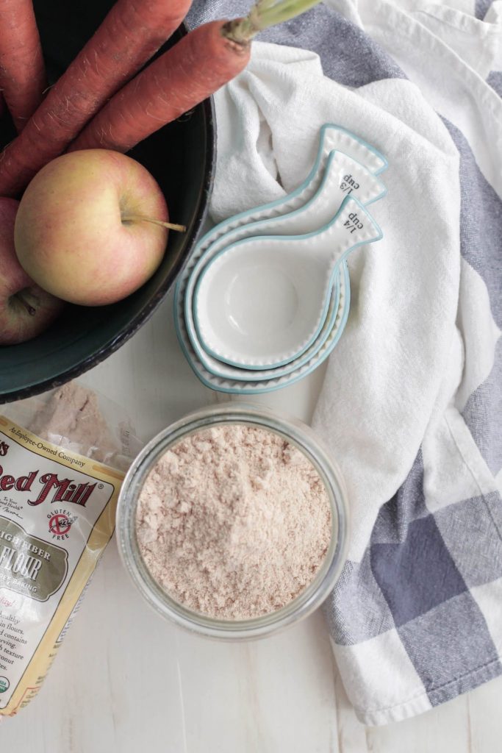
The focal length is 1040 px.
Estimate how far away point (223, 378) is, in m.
0.553
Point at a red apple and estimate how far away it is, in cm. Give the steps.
Position in the image: (91, 227)
Edges: (54, 293), (130, 158)
Size in the image = √((130 − 54)² + (293 − 158)²) = 155 px
Real size ≈ 7.0 cm
Distance = focal length × real size / size in the image = 1040 × 7.0 / 155 = 47.0 cm
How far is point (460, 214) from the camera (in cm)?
57.0
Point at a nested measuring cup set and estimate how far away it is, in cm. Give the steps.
Position in the image: (281, 275)
Edges: (204, 383), (369, 144)
Size in the image = √((369 − 204)² + (383 − 144)²) = 290 px
Real size ≈ 15.5 cm
Distance = focal length × real size / size in the image = 1040 × 15.5 / 290 = 55.6 cm
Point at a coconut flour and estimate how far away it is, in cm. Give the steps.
Position in the image: (233, 522)
Edges: (151, 571), (316, 470)
Size in the image = √((316 − 151)² + (571 − 470)²) = 193 px
Real size ≈ 9.8 cm
Distance = focal length × real size / size in the image = 1040 × 9.8 / 193 = 52.8 cm
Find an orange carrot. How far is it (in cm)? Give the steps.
Position in the image: (166, 89)
Edges: (70, 151), (248, 43)
Size in the image = √((248 − 70)² + (151 − 43)²) = 208 px
Real size ≈ 9.3 cm
Distance = focal length × real size / size in the image = 1040 × 9.3 / 208 = 46.5 cm
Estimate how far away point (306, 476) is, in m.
0.537
